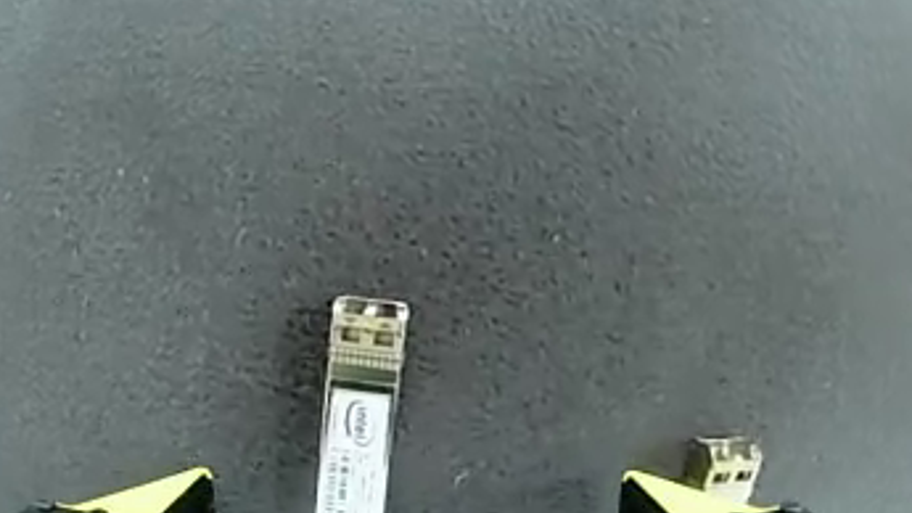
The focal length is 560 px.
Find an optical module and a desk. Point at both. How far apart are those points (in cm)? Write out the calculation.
Optical module: at (358, 472), depth ≈ 10.1 cm
Desk: at (601, 27), depth ≈ 11.3 cm
Gap in the image plane ≈ 10.8 cm
Depth gap = 11.3 − 10.1 = 1.2 cm
Straight-line distance = √(gap in the image plane² + depth gap²) = √(10.8² + 1.2²) = 10.9 cm
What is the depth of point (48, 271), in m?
0.109
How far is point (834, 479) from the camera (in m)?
0.109
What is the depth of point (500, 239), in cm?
11.1
